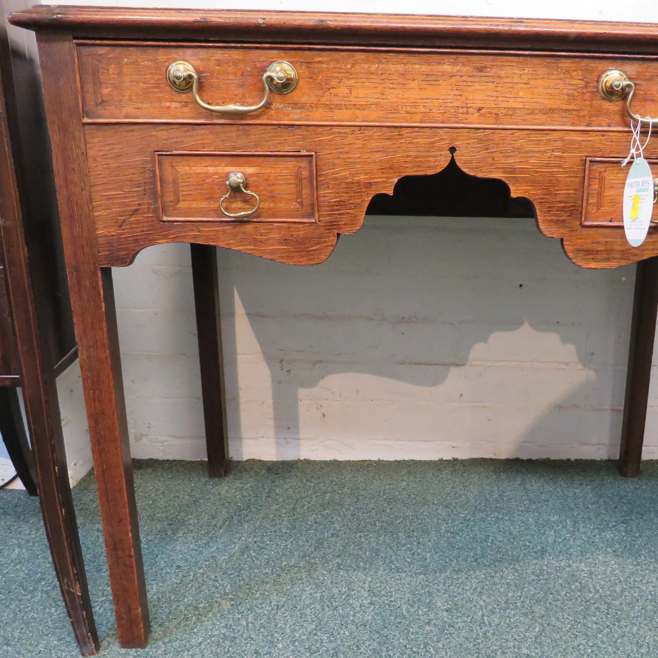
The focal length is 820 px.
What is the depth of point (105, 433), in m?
0.84
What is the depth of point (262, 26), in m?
0.74
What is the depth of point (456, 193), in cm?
114.2
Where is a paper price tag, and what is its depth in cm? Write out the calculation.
Pixel: (638, 202)
Opposite edges: (634, 246), (641, 158)
Apparent size = sqrt((641 - 634)**2 + (246 - 158)**2) = 88 px
Real size ~ 8.5 cm
Distance from the camera = focal length * real size / apparent size = 820 * 8.5 / 88 = 79.2 cm
